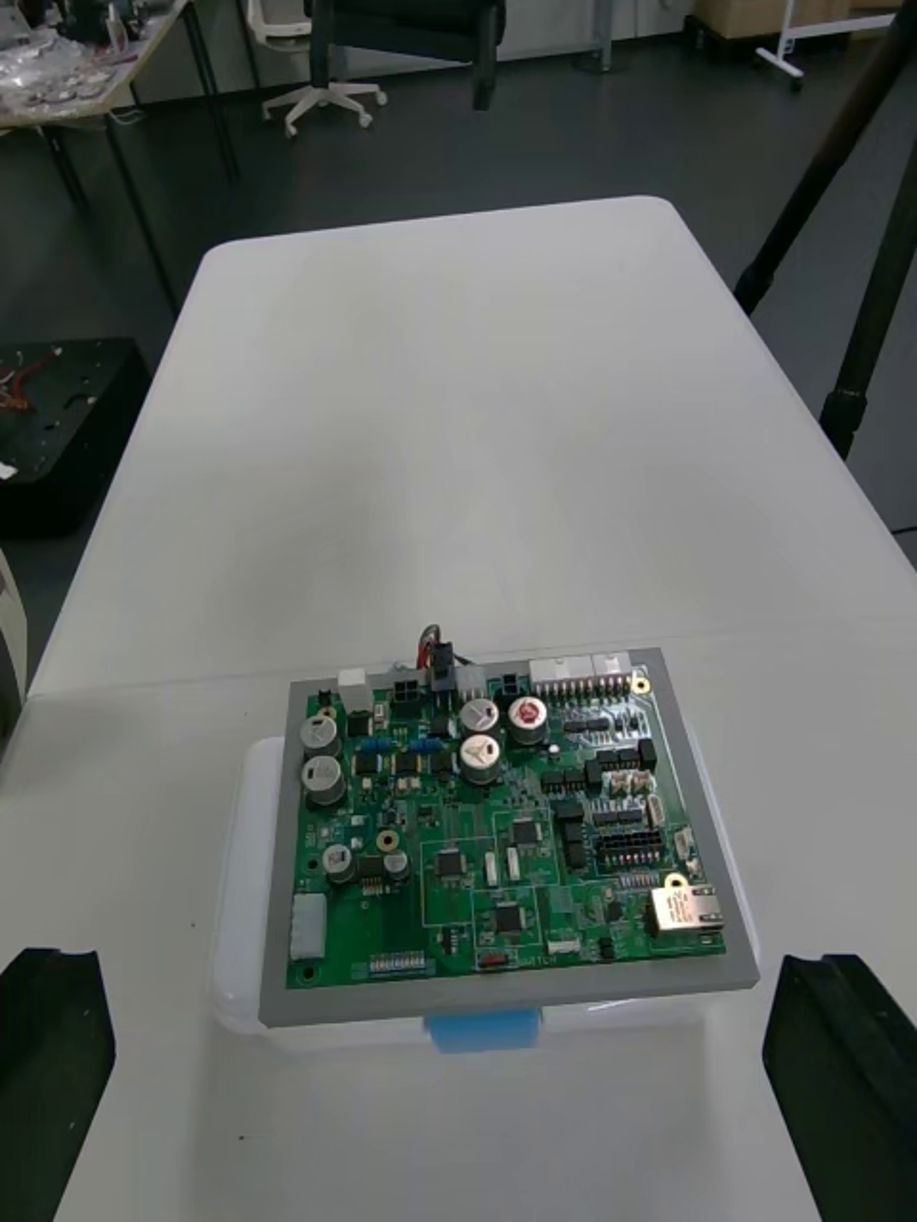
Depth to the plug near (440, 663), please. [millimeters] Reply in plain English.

From the lens, the plug near (440, 663) is about 368 mm away.

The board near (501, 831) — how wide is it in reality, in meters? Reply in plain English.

Edge to edge, the board near (501, 831) spans 0.170 m.

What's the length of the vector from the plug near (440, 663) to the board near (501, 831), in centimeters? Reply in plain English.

The real-world distance between the plug near (440, 663) and the board near (501, 831) is approximately 8.7 cm.

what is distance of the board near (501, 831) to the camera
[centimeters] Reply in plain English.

In this image, the depth of the board near (501, 831) is roughly 32.5 cm.

